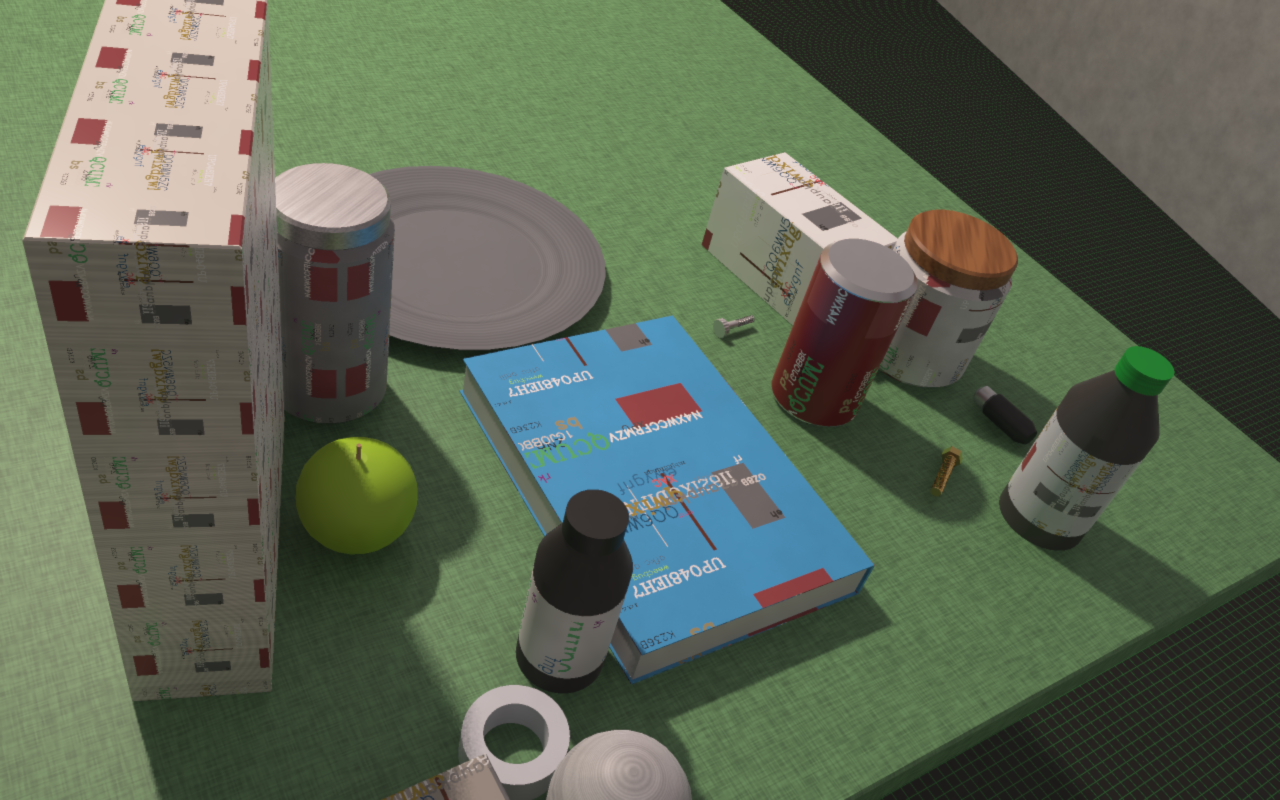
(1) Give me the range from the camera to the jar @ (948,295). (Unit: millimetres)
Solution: 739 mm
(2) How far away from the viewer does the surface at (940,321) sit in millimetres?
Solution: 754 mm
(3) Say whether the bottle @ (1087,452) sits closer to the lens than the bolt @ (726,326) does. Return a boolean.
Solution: true
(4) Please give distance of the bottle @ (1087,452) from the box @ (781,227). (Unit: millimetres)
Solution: 281 mm
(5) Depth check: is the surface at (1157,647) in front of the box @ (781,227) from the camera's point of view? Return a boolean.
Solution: false
